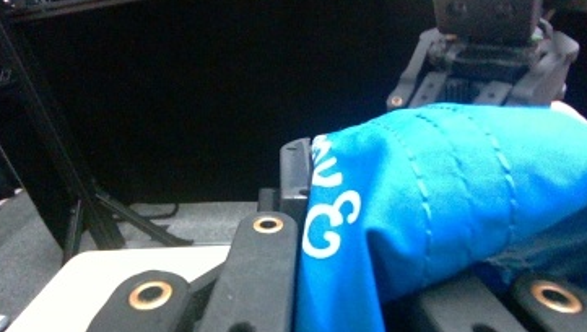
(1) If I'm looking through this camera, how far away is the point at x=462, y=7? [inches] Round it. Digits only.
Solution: 7
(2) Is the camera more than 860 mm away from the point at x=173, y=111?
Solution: Yes.
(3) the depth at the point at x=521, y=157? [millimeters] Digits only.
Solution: 63
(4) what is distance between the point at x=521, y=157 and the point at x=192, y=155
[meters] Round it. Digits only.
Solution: 1.51
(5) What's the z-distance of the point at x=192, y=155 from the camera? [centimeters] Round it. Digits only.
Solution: 149
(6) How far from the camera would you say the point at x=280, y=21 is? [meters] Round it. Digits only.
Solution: 1.12
